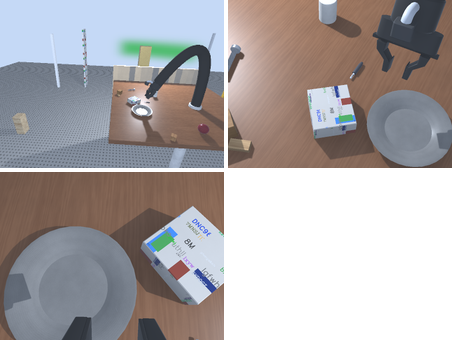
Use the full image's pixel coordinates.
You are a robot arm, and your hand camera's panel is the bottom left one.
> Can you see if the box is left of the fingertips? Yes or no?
No
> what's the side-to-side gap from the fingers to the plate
2.1 inches left
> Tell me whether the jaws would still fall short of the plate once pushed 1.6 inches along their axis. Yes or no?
Yes
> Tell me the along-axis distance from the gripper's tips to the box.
3.2 inches
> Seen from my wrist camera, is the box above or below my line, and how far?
1.1 inches up
